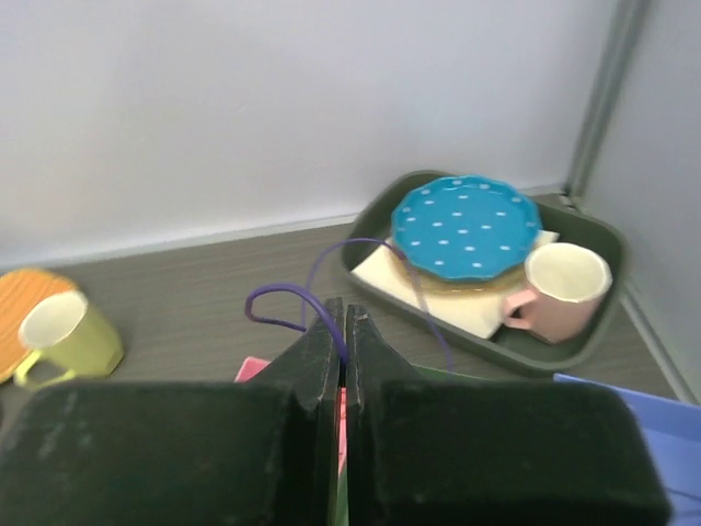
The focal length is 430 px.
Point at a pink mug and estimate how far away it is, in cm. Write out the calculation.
Location: (567, 276)
Opposite edges: (533, 334), (582, 247)
Apparent span = √((582 − 533)² + (334 − 247)²) = 100 px
Physical span ≈ 11.5 cm
Distance = focal length × physical span / apparent span = 430 × 11.5 / 100 = 49.5 cm
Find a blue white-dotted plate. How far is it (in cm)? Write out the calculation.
Location: (463, 229)
Opposite edges: (392, 227), (540, 227)
Apparent span = 540 − 392 = 148 px
Physical span ≈ 19.4 cm
Distance = focal length × physical span / apparent span = 430 × 19.4 / 148 = 56.4 cm
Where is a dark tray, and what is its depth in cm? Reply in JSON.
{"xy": [507, 351], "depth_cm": 47.0}
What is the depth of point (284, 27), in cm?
52.9
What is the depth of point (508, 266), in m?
0.531
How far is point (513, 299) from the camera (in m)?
0.466
